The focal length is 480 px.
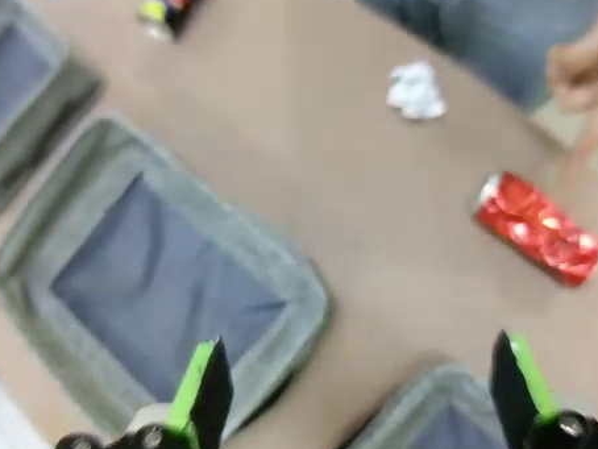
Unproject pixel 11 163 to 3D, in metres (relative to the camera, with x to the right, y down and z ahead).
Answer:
(-0.320, -0.066, 0.468)

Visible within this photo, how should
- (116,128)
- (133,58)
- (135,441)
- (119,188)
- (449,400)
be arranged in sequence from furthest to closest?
(133,58)
(119,188)
(116,128)
(449,400)
(135,441)

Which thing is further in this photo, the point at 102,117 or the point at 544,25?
the point at 544,25

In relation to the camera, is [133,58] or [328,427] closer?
[328,427]

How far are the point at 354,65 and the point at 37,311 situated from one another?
428 millimetres

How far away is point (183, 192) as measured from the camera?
0.471 m

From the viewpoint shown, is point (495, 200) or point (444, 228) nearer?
point (495, 200)

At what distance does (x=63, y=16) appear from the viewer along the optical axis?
0.570 m

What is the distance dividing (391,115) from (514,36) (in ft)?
0.674

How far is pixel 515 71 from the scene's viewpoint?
569mm

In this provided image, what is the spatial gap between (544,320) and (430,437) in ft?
0.502

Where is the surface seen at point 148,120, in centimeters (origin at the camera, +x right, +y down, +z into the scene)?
(-16.7, -11.4, 50.8)

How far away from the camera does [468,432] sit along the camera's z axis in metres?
0.385

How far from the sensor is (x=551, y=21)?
0.474 m

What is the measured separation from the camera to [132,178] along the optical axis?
0.480 metres

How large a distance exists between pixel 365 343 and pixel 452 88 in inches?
10.73

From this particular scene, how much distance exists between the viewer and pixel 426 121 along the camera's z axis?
1.541 ft

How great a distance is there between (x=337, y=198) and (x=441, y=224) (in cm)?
10.2

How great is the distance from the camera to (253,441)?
413 millimetres

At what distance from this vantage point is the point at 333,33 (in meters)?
0.508

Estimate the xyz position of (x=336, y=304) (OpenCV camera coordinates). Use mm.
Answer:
(34, 73, 437)

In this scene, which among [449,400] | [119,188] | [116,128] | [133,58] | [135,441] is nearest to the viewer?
[135,441]

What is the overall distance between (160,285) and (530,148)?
395mm
